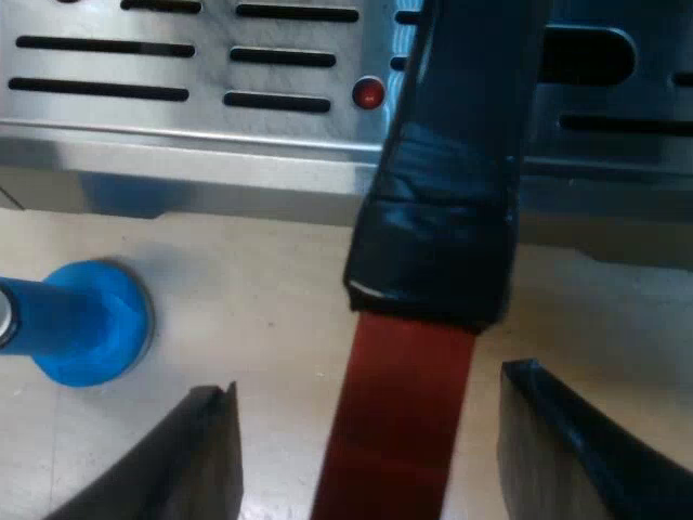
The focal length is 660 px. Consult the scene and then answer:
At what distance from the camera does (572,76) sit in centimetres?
21.6

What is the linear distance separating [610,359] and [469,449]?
6.4 centimetres

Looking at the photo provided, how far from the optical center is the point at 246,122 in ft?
0.73

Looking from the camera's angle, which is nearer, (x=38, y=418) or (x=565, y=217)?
(x=565, y=217)

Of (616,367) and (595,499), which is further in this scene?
(616,367)

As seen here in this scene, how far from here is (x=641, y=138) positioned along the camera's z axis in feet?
0.68

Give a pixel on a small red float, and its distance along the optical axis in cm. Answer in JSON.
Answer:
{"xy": [368, 92], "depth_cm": 21.9}

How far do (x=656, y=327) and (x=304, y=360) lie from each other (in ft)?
0.45

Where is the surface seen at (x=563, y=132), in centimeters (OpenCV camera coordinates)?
(6.5, -4.4, 20.9)

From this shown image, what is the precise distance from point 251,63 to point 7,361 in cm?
16.4

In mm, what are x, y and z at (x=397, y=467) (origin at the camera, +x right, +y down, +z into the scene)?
(6, 30, 102)

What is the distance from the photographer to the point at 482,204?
104 millimetres

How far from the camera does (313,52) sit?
0.729 ft

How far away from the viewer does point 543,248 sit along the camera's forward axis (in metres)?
0.26

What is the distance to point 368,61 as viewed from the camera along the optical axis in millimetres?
220

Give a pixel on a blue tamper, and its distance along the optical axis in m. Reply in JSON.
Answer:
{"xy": [81, 320], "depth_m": 0.243}

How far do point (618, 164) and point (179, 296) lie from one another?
0.17 m

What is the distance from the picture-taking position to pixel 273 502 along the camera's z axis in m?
0.26

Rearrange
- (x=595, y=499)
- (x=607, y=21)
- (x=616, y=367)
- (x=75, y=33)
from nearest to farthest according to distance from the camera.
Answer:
1. (x=595, y=499)
2. (x=607, y=21)
3. (x=75, y=33)
4. (x=616, y=367)
